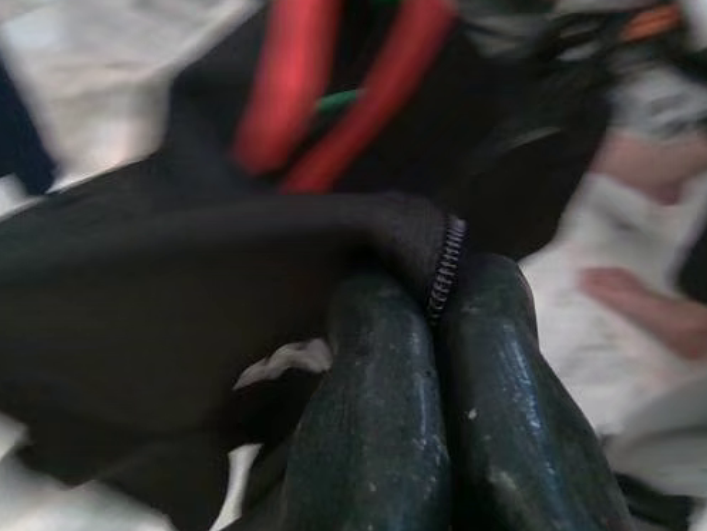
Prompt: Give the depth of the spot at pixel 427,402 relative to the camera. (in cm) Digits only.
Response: 6.0

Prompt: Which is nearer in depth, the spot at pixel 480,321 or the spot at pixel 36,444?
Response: spot at pixel 480,321

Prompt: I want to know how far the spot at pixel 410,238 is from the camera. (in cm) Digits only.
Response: 8.4

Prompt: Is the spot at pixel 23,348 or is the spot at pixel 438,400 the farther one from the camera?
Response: spot at pixel 23,348

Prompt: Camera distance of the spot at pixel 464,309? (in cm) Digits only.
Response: 7.4

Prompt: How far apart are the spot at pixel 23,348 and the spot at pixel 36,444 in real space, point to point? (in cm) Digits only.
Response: 5.4

